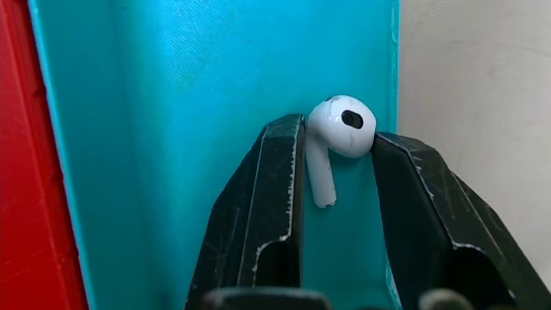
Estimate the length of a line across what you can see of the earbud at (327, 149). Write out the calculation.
Actual size ≈ 2.3 cm
Edge pixels: (309, 176), (360, 102)
Apparent size = √((360 − 309)² + (176 − 102)²) = 90 px
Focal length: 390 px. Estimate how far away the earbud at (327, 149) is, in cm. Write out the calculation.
Depth = focal length × actual size / apparent size = 390 × 2.3 / 90 = 10.0 cm
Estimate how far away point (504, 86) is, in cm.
11.2
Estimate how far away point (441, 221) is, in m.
0.063
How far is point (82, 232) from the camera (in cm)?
7.6
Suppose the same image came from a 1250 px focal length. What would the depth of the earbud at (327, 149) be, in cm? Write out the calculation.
Depth = focal length × actual size / apparent size = 1250 × 2.3 / 90 = 31.9 cm
